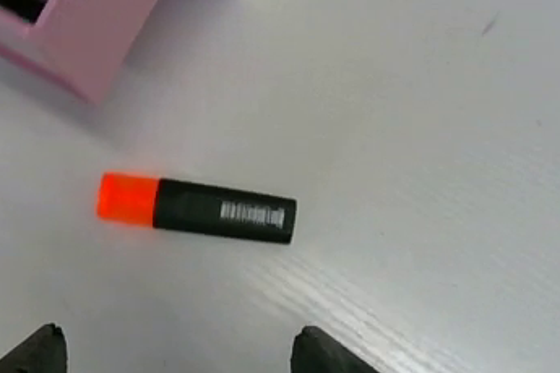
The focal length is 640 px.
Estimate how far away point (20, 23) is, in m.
0.21
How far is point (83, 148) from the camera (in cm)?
36.2
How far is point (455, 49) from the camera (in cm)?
33.6
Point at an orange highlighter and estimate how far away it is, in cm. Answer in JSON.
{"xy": [166, 203], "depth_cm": 33.4}
